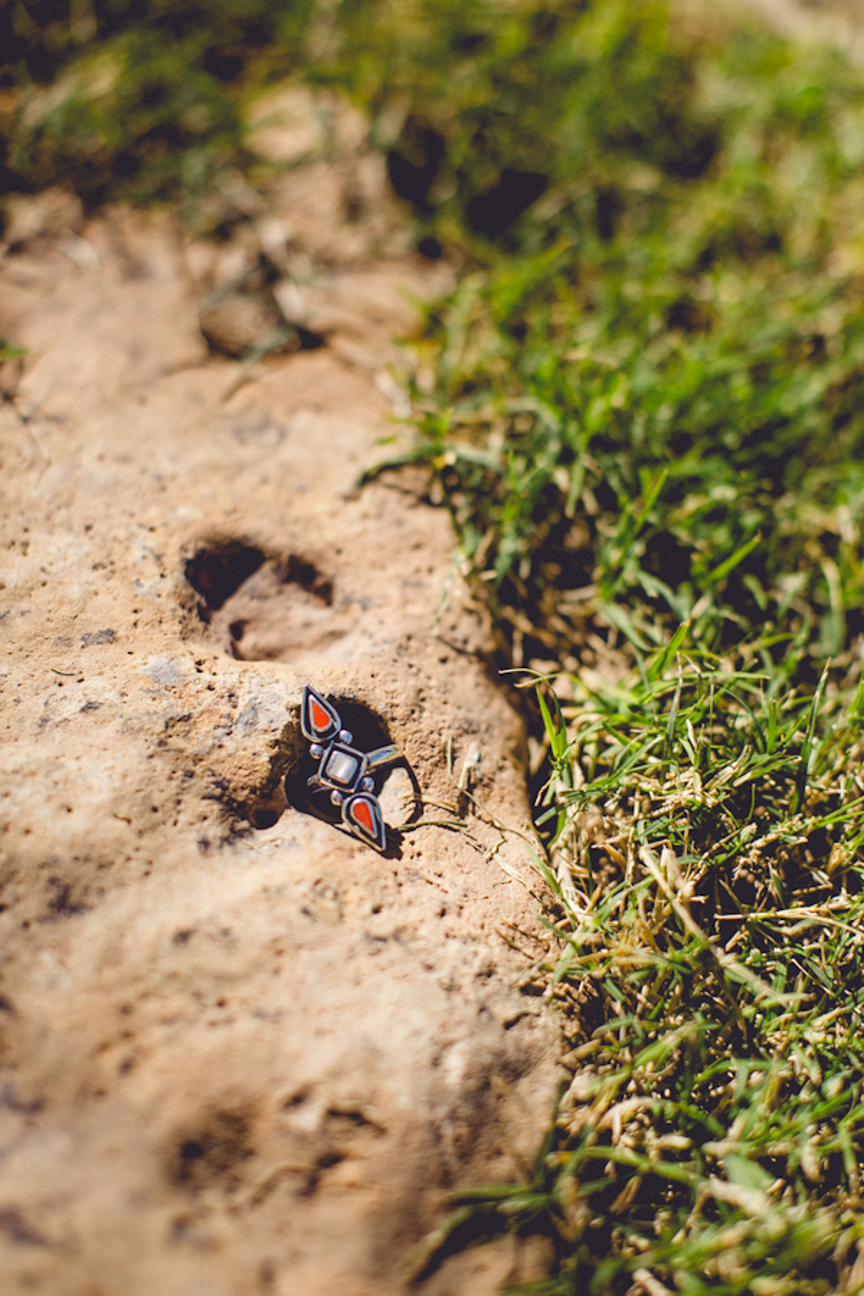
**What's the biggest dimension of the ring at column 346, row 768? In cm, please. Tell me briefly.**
Around 3.0 cm, longest side.

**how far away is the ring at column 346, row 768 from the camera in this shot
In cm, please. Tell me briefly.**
Its depth is about 14.9 cm.

